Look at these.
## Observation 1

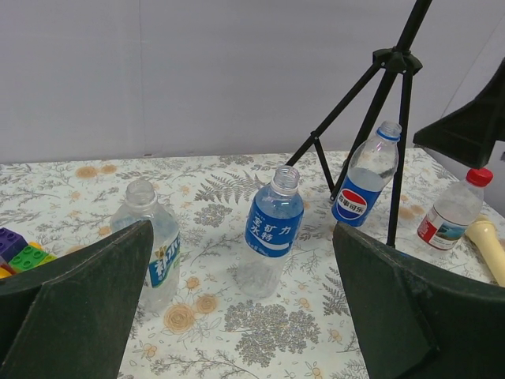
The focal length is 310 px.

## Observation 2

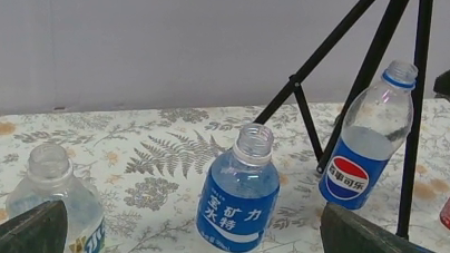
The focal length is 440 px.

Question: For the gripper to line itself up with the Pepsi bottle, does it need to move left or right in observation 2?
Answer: right

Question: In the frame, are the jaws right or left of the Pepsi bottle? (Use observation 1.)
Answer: left

